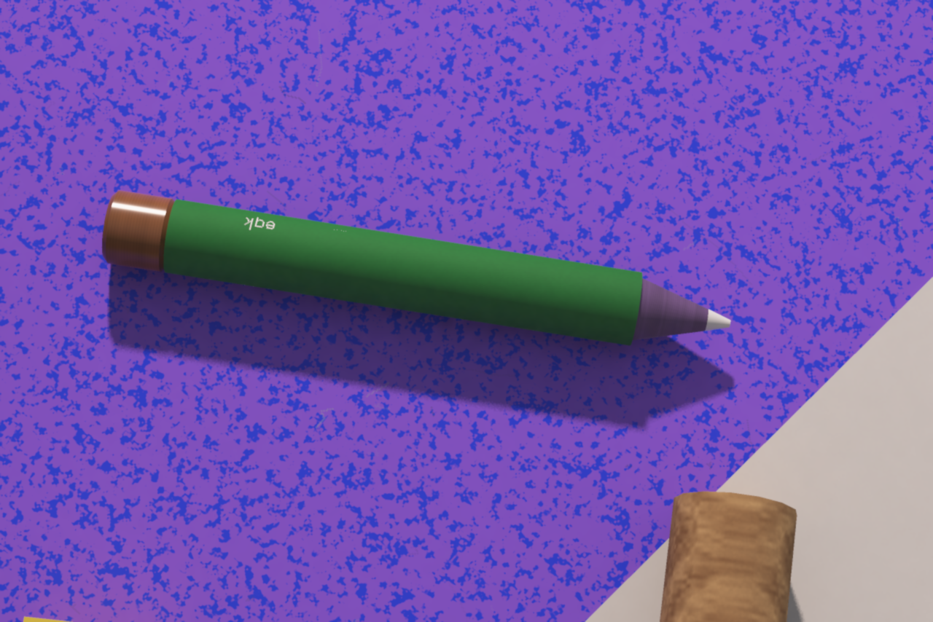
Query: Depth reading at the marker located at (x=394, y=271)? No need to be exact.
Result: 43cm
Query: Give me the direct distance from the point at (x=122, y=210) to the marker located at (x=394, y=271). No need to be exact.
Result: 6cm
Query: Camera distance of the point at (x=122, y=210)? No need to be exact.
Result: 43cm
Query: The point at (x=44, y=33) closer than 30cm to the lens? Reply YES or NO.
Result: NO
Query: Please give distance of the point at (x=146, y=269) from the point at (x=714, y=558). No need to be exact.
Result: 13cm
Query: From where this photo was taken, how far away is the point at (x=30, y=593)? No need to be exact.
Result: 42cm
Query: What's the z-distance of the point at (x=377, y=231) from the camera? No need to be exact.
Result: 44cm
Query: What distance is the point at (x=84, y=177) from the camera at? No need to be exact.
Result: 45cm
